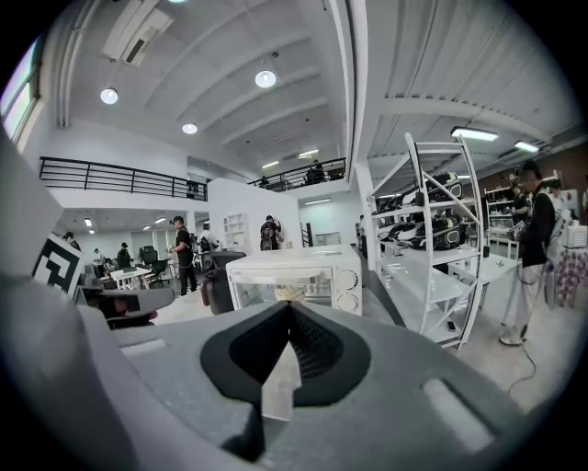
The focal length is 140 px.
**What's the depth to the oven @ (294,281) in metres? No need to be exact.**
0.3

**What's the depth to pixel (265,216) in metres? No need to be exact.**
4.4

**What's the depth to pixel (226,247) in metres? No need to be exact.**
4.9

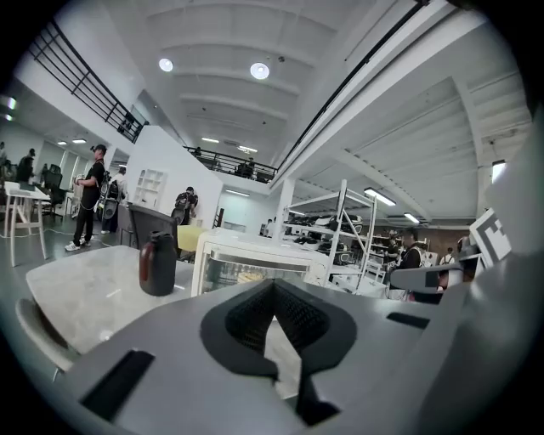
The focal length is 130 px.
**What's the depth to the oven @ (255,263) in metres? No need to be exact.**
0.3

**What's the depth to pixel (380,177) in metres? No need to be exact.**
2.2

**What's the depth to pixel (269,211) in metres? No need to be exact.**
5.9

